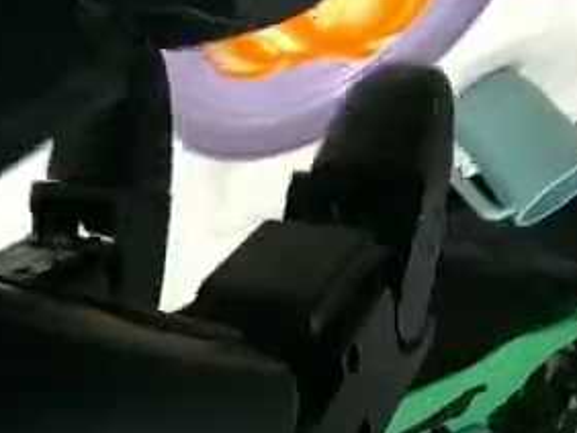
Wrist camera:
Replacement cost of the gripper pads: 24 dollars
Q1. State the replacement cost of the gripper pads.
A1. The gripper pads cost 24 dollars to replace.

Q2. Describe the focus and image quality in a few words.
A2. Blurry and low resolution, with a bright, washed-out background.

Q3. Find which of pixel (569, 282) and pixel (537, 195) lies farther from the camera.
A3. pixel (569, 282)

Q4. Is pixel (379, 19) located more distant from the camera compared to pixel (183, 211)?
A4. no

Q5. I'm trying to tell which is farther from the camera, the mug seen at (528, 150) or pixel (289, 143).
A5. the mug seen at (528, 150)

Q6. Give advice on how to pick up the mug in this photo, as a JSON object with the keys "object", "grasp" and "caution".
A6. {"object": "mug", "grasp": "close the gripper on the handle or the rim", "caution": "grip gently and avoid knocking nearby items"}

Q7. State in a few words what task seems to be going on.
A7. Possibly handling or arranging tableware.

